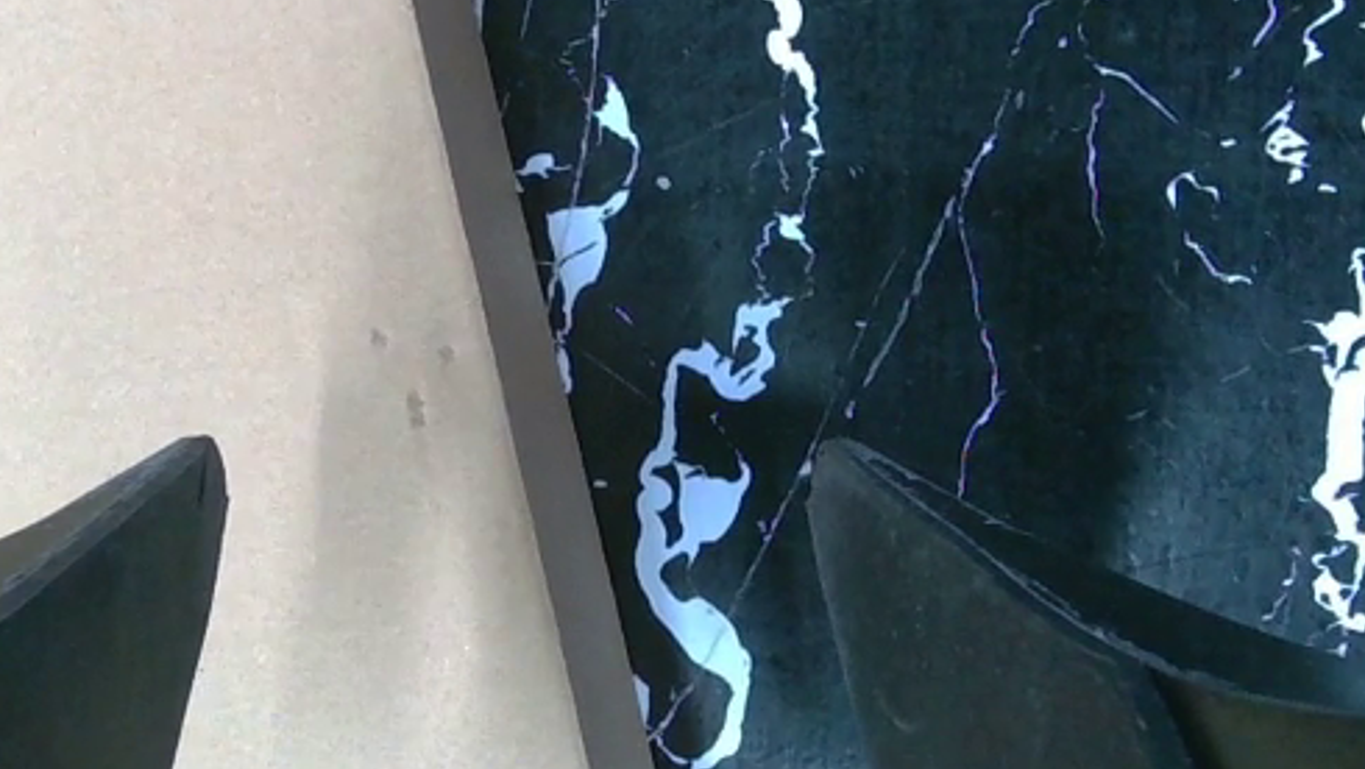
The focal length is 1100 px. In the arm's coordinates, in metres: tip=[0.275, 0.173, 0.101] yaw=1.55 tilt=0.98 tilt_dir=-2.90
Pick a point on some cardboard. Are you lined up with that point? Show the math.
Cardboard: at (65, 143)
Spot straight below the gripper: (668, 438)
Gap right in the picture ~ -0.097 m
Gap up in the picture ~ 0.057 m
Picture right, in the arm's axes = (cos(yaw), sin(yaw)) = (cos(1.55), sin(1.55)) = (0.021, 1.000)
Picture up, in the arm's axes = (-sin(yaw), cos(yaw)) = (-1.000, 0.021)
Move = gap right * picture right + gap up * picture up = -0.097 * (0.021, 1.000) + 0.057 * (-1.000, 0.021) = (-0.059, -0.096) m
Goal = tip + move = (0.275, 0.173) + (-0.059, -0.096) = (0.216, 0.077) m
Length of the move = sqrt((-0.059)**2 + (-0.096)**2) = 0.113 m
Lined up (within 0.02 m)? 0.113 >= 0.02, so no
